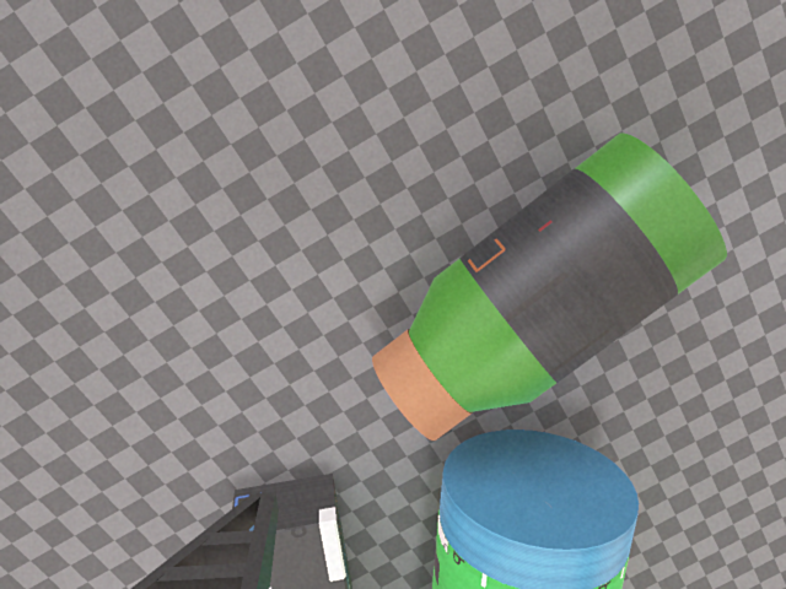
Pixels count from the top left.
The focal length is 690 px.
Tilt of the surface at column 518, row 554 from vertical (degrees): 61
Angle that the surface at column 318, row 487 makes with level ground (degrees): 90
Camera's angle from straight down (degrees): 23
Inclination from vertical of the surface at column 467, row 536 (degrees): 30
